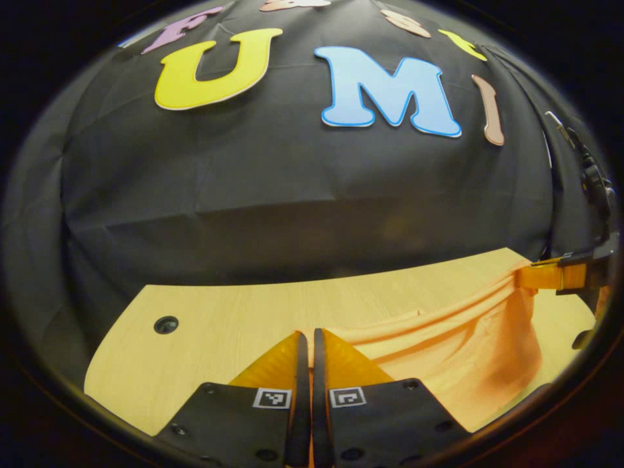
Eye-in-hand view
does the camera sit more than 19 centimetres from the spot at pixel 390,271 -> Yep.
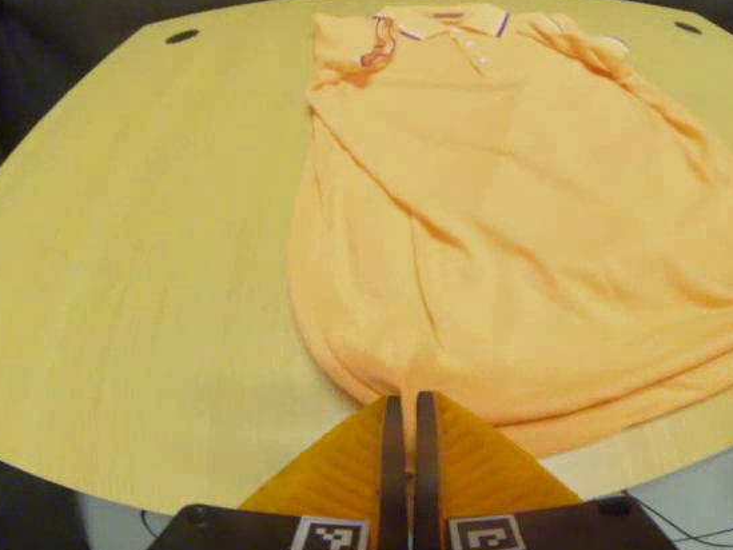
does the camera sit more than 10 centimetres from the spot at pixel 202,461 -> Yep.
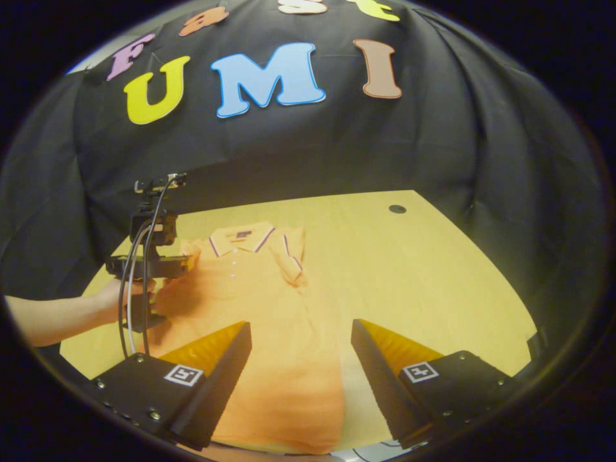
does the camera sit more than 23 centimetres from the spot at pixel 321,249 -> Yep.
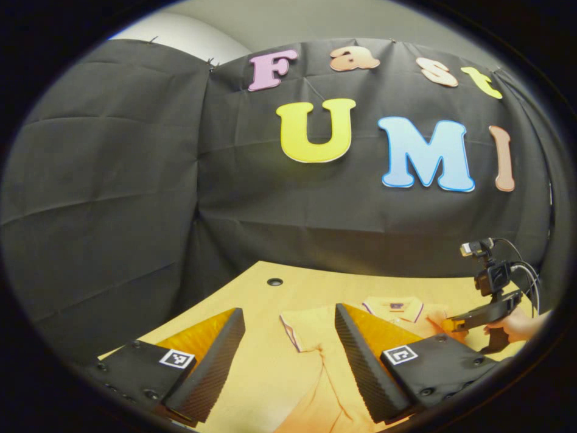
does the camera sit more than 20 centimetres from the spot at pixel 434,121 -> Yep.
